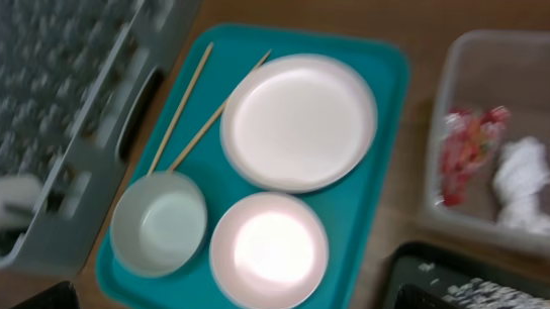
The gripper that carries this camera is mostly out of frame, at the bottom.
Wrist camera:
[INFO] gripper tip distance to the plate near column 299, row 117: 14.0 inches.
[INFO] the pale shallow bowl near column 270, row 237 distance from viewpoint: 14.5 inches.
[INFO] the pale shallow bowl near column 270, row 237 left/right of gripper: Right.
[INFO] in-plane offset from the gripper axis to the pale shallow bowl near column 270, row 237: 1.5 inches to the right / 5.5 inches down.
